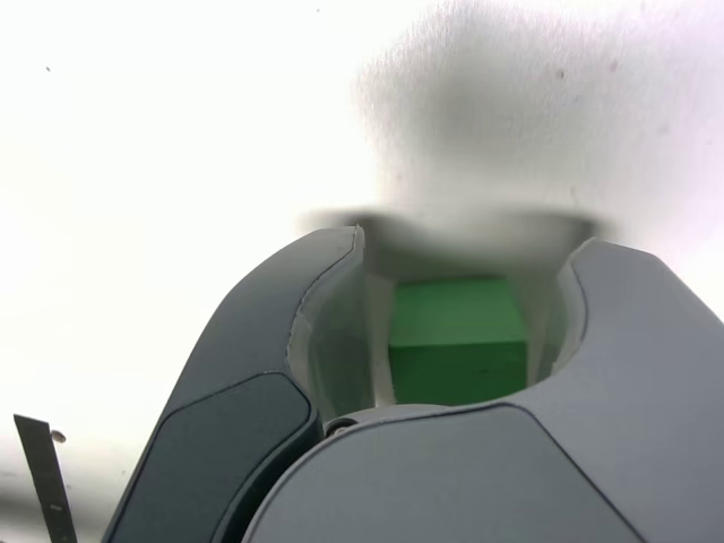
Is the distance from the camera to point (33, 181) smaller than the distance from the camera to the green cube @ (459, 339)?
no
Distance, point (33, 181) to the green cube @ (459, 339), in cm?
17cm
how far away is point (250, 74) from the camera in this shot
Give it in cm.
14cm
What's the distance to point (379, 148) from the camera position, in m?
0.14m
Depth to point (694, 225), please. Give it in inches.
6in
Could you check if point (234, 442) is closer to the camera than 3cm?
no
